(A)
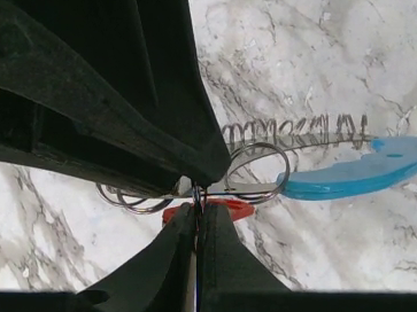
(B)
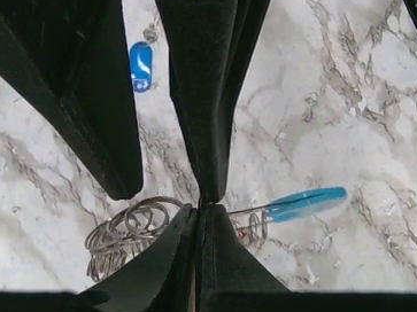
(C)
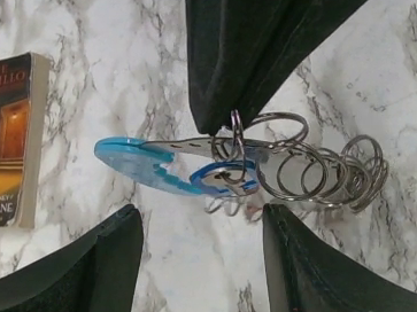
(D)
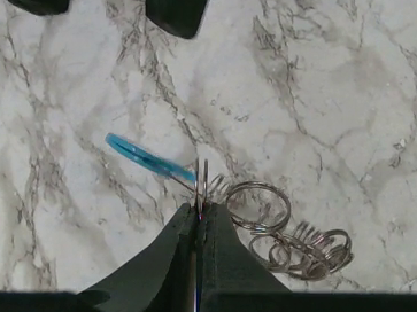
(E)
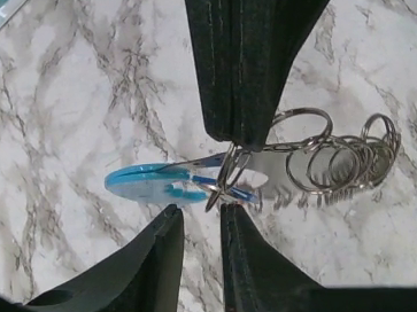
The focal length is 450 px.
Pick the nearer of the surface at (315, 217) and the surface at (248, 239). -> The surface at (248, 239)
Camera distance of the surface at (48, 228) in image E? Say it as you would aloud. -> Fifty centimetres
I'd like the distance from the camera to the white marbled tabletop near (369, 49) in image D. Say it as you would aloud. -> Forty-four centimetres
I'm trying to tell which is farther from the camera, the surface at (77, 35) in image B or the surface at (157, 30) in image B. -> The surface at (157, 30) in image B
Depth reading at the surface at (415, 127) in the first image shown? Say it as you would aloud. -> Thirty-four centimetres
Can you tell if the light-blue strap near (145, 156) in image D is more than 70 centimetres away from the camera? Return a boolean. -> False
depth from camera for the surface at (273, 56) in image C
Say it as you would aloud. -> Eleven centimetres
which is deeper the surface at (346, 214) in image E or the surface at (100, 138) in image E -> The surface at (100, 138) in image E
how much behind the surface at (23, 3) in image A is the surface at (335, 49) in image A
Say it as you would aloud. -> Twenty-eight centimetres
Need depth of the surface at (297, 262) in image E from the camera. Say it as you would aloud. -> Forty-three centimetres
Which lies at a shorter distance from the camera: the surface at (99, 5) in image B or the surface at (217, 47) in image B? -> The surface at (217, 47) in image B
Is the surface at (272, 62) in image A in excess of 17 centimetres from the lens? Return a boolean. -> True
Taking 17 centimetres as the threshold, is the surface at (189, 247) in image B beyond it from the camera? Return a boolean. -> False
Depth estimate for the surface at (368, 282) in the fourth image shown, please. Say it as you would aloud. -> Forty centimetres
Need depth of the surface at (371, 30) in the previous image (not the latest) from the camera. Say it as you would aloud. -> Forty-four centimetres
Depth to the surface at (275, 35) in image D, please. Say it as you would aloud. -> Forty-six centimetres
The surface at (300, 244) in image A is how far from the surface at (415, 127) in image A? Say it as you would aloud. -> Thirteen centimetres
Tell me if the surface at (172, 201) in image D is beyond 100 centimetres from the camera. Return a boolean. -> False
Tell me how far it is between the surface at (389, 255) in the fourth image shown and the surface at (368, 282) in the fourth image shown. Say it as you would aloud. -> Three centimetres
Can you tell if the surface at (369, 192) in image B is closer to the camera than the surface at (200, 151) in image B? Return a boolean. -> False
